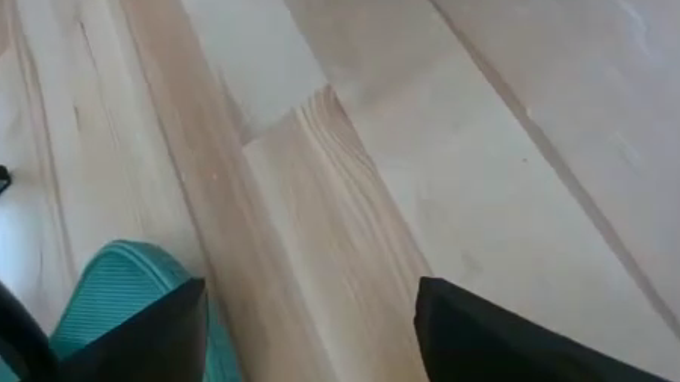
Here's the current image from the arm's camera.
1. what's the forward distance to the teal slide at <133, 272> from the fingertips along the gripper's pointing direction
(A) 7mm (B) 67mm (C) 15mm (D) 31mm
B
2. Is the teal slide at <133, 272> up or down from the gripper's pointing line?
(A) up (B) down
B
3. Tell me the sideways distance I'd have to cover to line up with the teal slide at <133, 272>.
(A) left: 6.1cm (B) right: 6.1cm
A
